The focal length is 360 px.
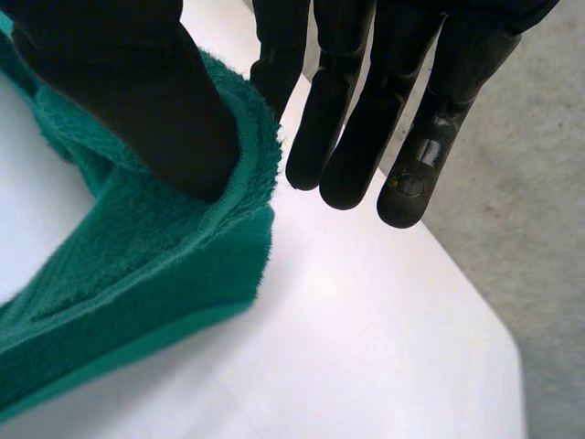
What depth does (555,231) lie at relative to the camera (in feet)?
1.924

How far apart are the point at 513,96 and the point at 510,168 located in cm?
11.5

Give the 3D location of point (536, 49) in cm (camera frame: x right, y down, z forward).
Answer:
(36.8, -24.8, 53.1)

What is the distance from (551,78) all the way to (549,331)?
0.430m

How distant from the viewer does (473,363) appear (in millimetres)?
500

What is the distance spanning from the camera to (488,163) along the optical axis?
0.605 metres

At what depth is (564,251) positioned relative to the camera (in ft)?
1.932

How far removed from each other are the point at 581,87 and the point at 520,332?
426mm

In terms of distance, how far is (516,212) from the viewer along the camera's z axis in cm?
60.6

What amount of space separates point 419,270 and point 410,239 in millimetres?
66

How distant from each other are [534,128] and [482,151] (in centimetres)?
7.9

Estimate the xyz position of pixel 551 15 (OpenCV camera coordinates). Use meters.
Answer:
(0.376, -0.289, 0.512)

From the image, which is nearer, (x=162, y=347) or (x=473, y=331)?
(x=162, y=347)

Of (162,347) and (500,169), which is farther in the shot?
(500,169)

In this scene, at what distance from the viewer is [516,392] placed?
54.0 cm

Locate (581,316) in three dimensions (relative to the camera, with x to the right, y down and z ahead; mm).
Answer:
(495, 170, 604)

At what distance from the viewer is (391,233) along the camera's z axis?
581mm

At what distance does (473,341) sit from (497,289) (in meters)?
0.167

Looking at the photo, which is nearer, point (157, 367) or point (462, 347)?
point (157, 367)

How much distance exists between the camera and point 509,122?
57.4cm

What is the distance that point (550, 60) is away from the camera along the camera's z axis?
52.7cm
